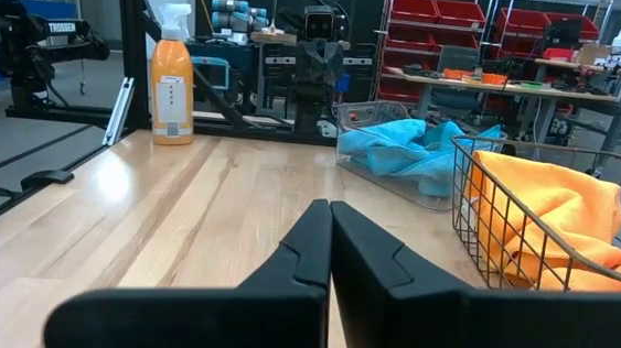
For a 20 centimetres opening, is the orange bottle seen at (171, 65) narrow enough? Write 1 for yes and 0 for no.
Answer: 1
